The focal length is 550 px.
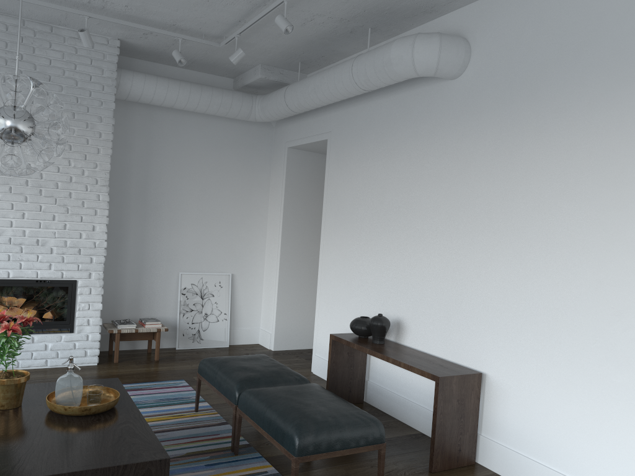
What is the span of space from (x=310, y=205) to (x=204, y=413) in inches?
124

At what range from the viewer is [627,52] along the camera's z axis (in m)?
2.97

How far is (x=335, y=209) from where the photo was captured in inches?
217

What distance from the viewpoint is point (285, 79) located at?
239 inches

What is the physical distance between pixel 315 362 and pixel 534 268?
9.35 feet

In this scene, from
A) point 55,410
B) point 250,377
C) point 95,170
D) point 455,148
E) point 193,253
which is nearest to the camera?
point 55,410

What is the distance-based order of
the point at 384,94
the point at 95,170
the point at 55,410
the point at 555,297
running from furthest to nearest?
the point at 95,170 > the point at 384,94 > the point at 555,297 > the point at 55,410

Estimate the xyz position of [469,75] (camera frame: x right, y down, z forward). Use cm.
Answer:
(110, -118, 399)

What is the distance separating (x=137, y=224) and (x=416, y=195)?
3.29 m

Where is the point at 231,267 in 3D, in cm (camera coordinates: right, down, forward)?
(-105, 36, 671)

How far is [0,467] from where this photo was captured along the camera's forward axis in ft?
7.64

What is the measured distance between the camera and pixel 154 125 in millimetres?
6170

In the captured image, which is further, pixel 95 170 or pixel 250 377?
pixel 95 170

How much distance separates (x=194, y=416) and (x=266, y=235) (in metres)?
3.07

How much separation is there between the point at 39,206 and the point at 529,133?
4.27m

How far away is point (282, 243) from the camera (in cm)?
659

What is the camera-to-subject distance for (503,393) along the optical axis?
3.57m

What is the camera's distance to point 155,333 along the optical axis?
5.87 meters

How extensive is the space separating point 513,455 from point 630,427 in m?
0.83

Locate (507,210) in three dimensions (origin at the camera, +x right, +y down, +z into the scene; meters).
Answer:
(1.25, -0.18, 3.62)

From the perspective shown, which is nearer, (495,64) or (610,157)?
(610,157)

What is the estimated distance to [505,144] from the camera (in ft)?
12.0

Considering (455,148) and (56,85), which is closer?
(455,148)
